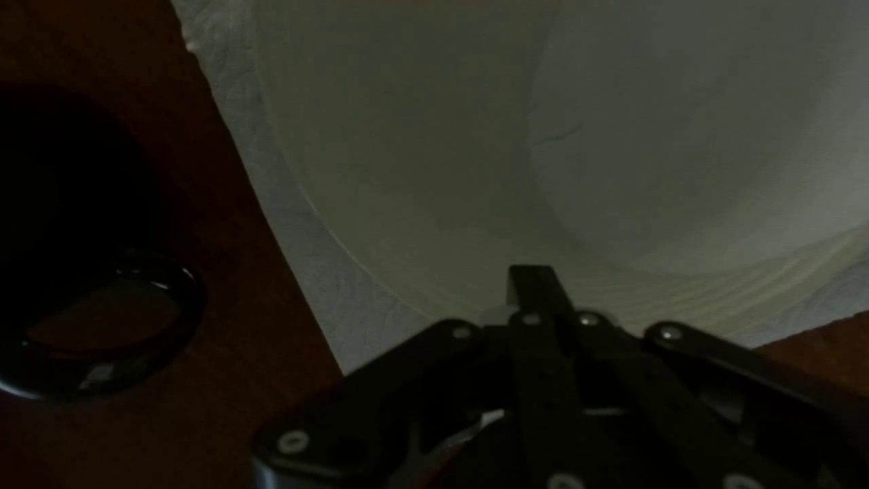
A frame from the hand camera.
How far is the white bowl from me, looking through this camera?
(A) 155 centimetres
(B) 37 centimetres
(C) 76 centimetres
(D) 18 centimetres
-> D
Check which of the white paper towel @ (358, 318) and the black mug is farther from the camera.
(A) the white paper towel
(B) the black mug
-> A
